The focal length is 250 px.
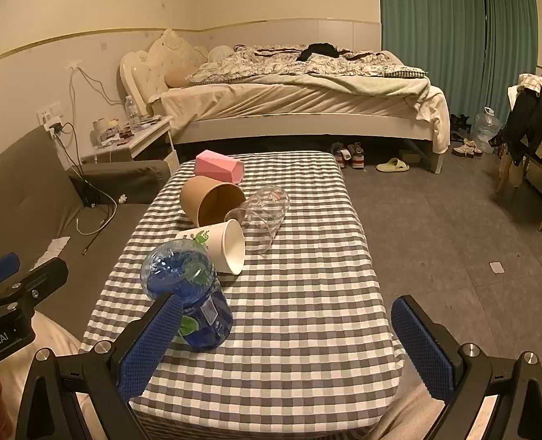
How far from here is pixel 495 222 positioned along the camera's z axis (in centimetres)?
103.7

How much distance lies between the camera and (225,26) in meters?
2.193

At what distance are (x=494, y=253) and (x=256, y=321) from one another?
1268 mm

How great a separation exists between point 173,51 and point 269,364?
2327mm

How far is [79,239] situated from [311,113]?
4.391 ft

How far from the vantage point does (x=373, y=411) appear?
0.564 ft

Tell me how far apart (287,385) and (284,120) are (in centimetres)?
141.9

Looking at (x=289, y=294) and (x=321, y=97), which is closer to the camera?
(x=289, y=294)

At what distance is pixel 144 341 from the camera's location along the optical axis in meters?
0.072

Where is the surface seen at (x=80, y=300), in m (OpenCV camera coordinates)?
(-0.555, 0.229, 0.544)

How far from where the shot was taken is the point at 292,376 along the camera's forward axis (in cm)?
21.4

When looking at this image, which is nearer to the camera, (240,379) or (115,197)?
(240,379)

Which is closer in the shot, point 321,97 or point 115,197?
point 115,197

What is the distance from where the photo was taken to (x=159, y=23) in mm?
1520

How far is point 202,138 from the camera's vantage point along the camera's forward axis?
5.002 ft

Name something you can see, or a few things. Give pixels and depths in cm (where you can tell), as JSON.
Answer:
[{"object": "blue-labelled clear cup", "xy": [190, 303]}, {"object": "pink cup", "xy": [219, 167], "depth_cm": 48.8}, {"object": "brown paper cup", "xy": [211, 201]}, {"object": "clear plastic cup", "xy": [266, 212]}]

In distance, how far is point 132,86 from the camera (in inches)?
50.21

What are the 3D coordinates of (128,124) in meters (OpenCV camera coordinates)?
(-0.875, -0.577, 1.272)
